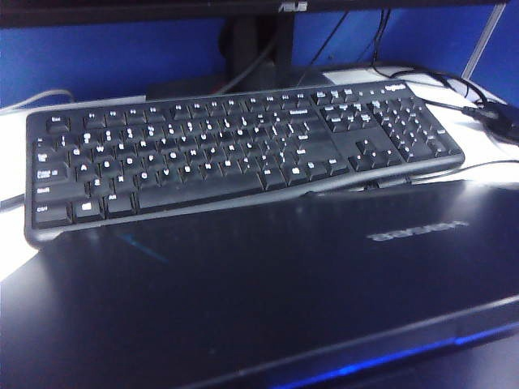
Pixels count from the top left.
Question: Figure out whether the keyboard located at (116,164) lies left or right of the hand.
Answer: Left

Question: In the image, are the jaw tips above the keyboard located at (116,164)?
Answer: No

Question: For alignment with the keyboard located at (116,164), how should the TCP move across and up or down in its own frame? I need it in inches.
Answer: 5.1 inches left, then 2.3 inches down

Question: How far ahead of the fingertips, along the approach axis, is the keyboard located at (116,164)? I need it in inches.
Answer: 9.6 inches

